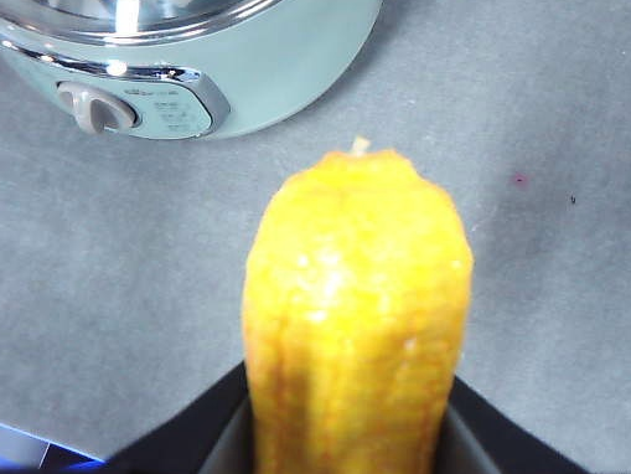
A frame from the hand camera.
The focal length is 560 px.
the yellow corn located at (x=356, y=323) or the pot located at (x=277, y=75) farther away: pot
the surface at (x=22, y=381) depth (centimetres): 37
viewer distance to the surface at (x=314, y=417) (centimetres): 9
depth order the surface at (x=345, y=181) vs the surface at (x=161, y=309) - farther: surface at (x=161, y=309)
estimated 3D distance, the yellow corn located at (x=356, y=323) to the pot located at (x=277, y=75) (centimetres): 25
